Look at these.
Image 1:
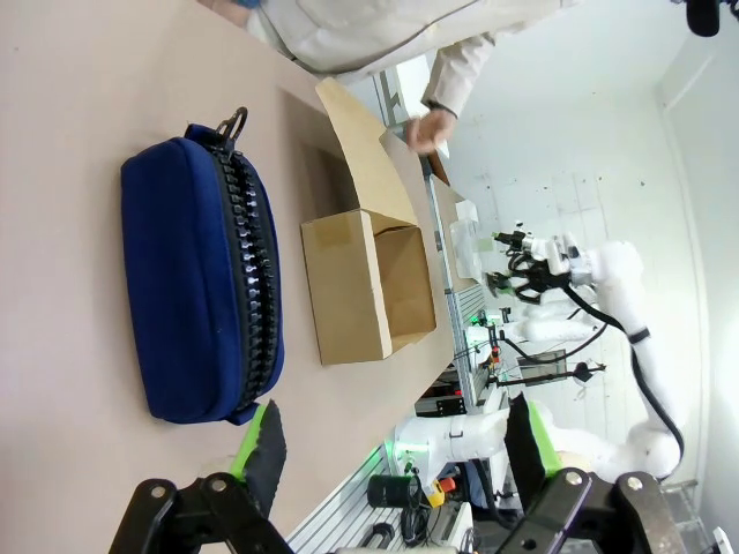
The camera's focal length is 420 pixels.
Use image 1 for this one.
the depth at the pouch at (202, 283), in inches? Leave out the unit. 9.9
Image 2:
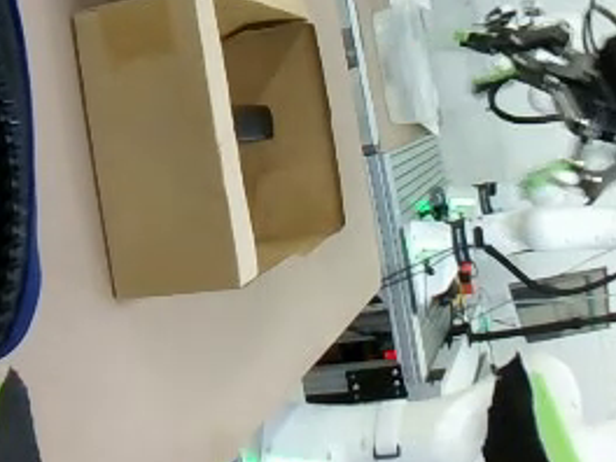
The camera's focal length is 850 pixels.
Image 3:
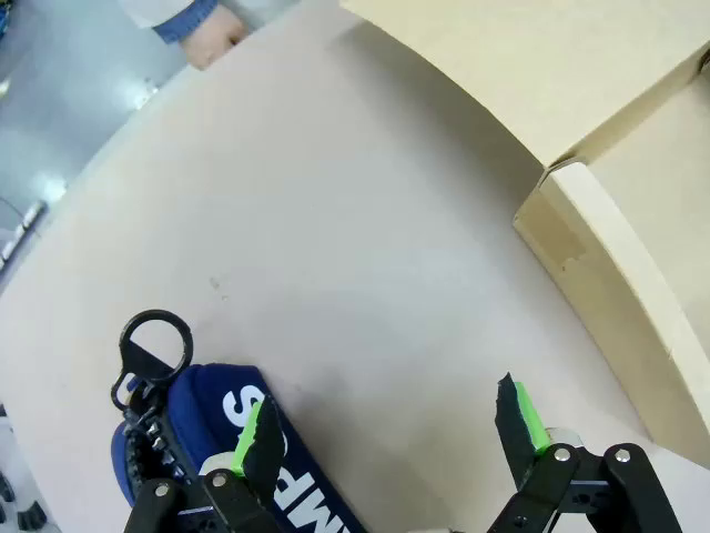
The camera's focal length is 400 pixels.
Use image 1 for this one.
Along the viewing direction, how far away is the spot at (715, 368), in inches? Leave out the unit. 102.9
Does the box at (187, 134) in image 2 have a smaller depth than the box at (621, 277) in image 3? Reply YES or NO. NO.
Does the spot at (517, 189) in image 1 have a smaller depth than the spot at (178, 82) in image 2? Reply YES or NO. NO.
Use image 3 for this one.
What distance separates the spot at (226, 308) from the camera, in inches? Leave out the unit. 10.4
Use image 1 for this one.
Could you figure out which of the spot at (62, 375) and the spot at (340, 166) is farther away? spot at (340, 166)
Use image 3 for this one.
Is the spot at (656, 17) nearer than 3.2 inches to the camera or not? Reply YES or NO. NO.
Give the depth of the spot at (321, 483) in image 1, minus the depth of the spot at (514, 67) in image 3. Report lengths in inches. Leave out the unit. 11.6
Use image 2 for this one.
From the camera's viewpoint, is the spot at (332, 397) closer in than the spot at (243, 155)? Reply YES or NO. NO.
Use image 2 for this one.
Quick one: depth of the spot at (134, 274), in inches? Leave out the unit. 20.1
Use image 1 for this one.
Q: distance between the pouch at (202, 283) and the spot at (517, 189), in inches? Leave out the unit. 134.3
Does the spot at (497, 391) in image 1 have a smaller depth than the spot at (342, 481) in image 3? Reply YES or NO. NO.
